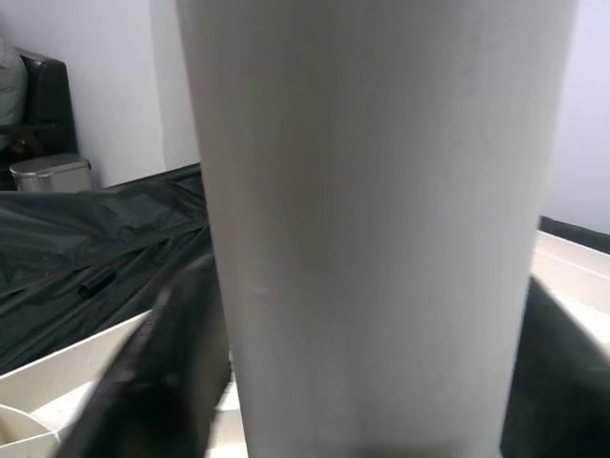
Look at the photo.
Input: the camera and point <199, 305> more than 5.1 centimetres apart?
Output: Yes
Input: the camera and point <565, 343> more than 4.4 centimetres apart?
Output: Yes
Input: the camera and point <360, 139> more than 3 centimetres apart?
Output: Yes
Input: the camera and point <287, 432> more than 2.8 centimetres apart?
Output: Yes
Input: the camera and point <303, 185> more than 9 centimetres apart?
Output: No
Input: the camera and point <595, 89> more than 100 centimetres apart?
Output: No
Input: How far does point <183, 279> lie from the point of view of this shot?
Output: Approximately 7.5 centimetres.
